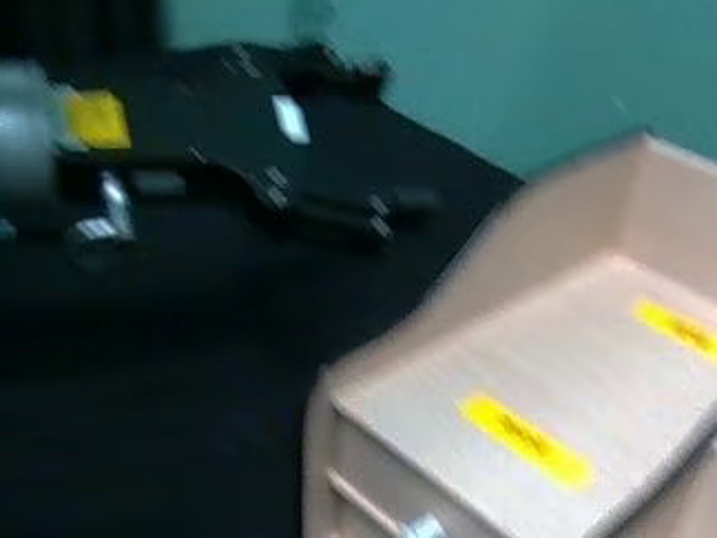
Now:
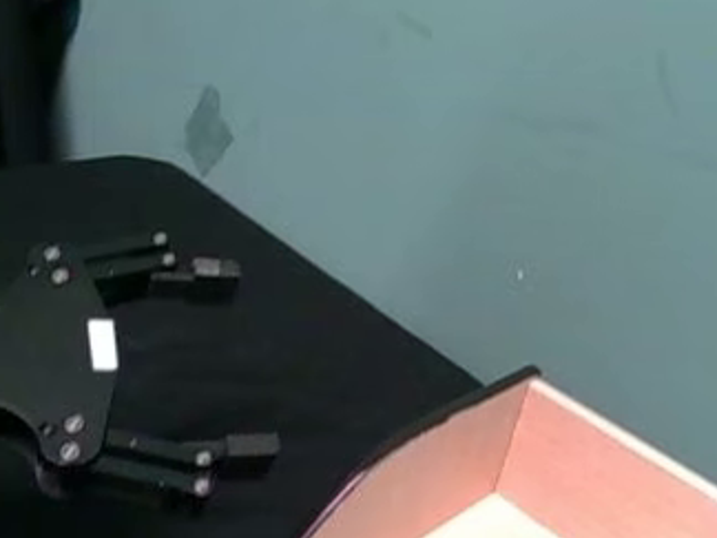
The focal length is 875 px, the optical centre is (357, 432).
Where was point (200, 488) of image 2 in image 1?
[380, 227]
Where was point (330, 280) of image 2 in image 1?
[434, 132]
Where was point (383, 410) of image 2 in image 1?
hidden
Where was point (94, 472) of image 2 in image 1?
[297, 217]
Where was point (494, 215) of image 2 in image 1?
[594, 46]
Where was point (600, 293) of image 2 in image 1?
[698, 106]
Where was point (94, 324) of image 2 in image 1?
[282, 104]
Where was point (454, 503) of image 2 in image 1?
[585, 253]
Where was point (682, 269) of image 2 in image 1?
out of view
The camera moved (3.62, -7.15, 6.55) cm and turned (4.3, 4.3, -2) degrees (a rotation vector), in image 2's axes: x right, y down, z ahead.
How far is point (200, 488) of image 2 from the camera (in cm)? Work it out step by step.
Match in image 1: (380, 227)
Lens distortion: small
With the camera's turn undone = (380, 227) rotated by (-4.3, -4.3, 2) degrees = (320, 295)
Shift in y = 295 − 488 = -193 px
Pixels from centre = 295 − 432 = -137 px
Depth = (focal length × move down − pixels from centre × move ahead) / shift = (875 × (-7.15) − (-137) × 6.55) / (-193) = (-6256.25 − (-897.35)) / (-193) = -5358.9 / (-193) = 27.8 cm
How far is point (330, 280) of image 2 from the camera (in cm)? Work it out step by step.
Match in image 1: (434, 132)
Lens distortion: small
With the camera's turn undone = (434, 132) rotated by (-4.3, -4.3, 2) degrees = (376, 206)
Shift in y = 206 − 280 = -74 px
Pixels from centre = 206 − 432 = -226 px
Depth = (focal length × move down − pixels from centre × move ahead) / shift = (875 × (-7.15) − (-226) × 6.55) / (-74) = (-6256.25 − (-1480.3)) / (-74) = -4775.95 / (-74) = 64.5 cm
